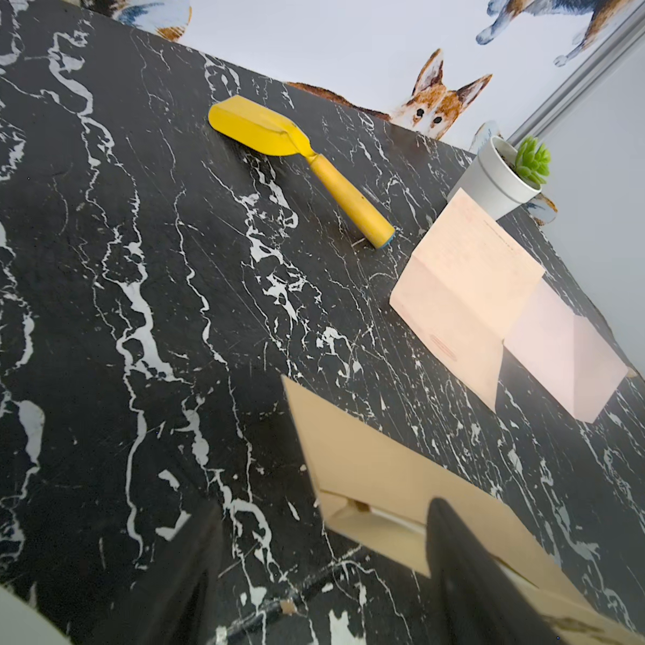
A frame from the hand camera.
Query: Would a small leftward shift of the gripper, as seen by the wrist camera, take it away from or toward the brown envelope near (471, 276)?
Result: away from
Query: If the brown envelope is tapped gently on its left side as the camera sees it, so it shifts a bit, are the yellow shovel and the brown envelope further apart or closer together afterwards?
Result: further apart
